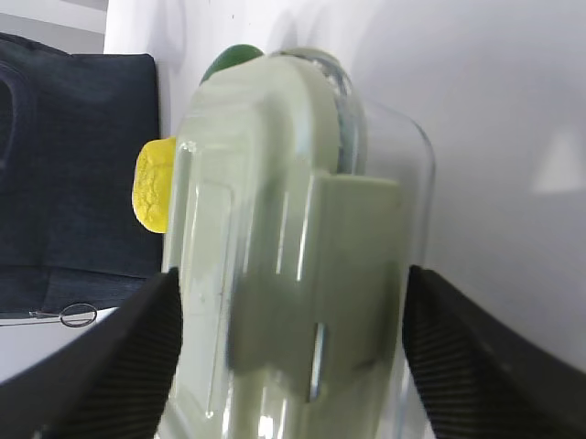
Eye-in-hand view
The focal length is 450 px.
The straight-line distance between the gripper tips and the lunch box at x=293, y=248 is 0.7 inches.
